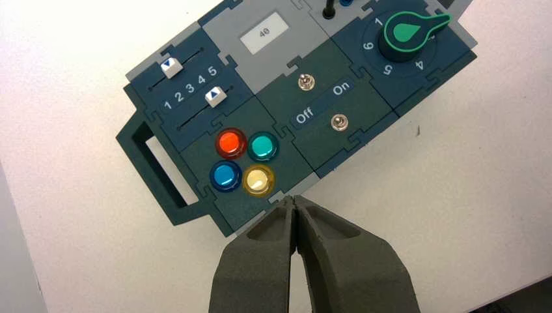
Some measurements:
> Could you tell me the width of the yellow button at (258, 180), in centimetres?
2.9 centimetres
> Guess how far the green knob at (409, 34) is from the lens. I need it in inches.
10.2 inches
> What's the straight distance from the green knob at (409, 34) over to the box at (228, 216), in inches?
9.4 inches
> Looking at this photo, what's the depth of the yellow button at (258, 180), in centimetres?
26.3 centimetres
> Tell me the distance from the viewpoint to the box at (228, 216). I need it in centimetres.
26.7 centimetres
